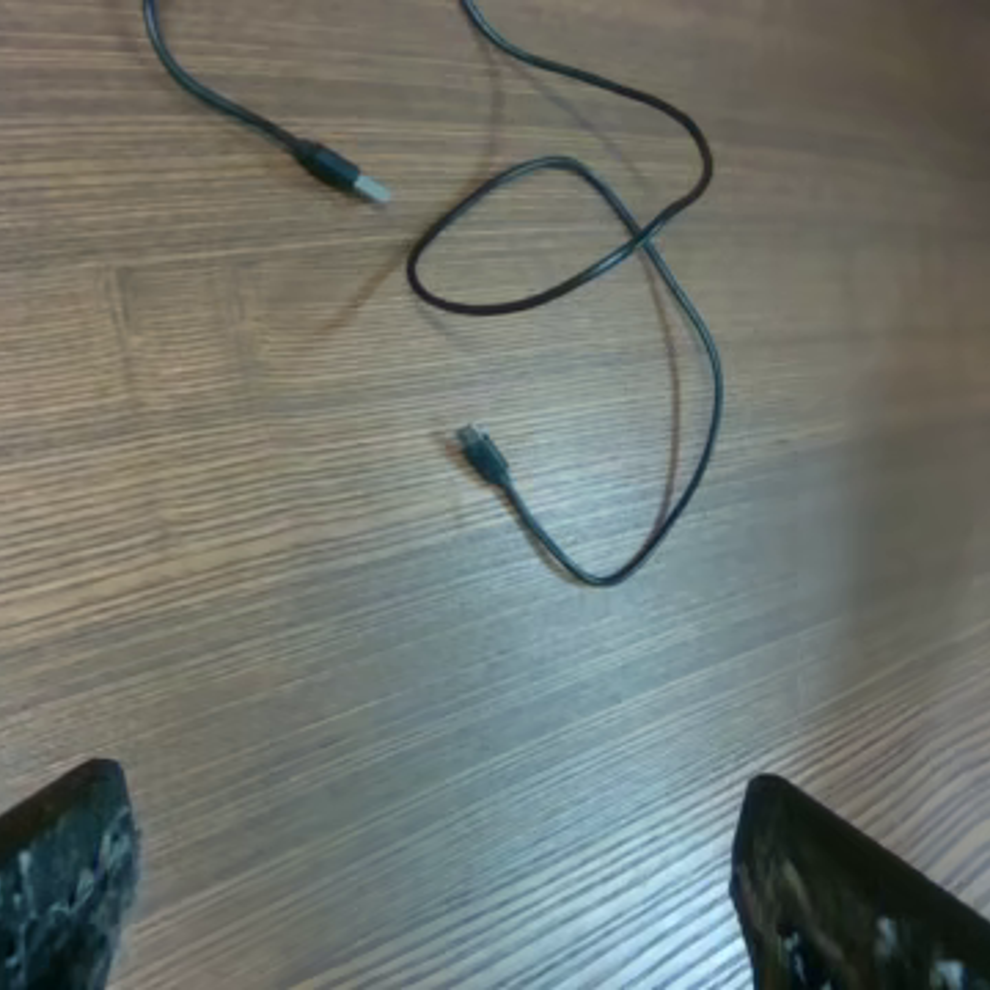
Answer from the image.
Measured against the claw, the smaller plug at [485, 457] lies right.
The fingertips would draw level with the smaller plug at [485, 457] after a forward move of 22.4 cm.
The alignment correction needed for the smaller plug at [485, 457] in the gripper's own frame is 1.4 cm right and 5.6 cm down.
